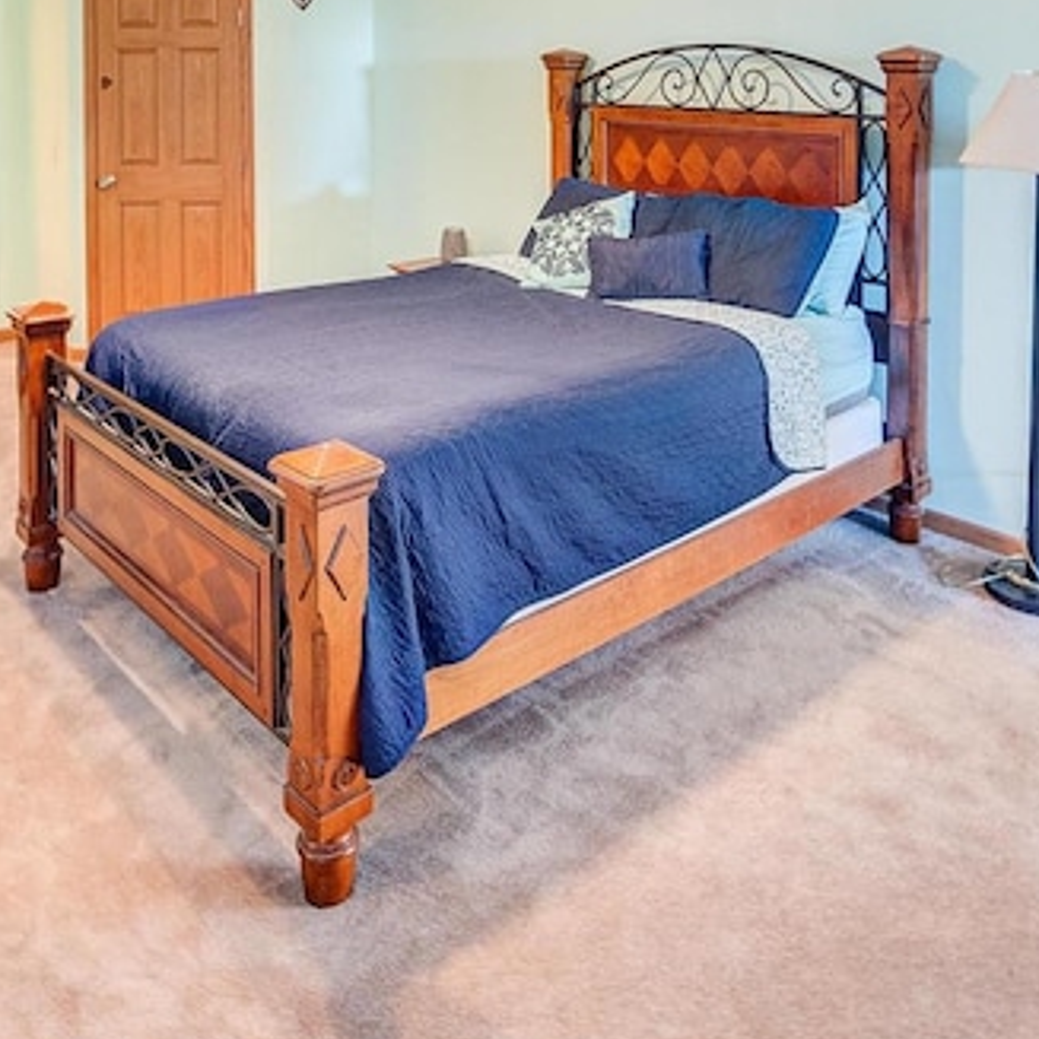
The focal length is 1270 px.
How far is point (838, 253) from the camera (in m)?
3.946
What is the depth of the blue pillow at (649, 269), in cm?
412.5
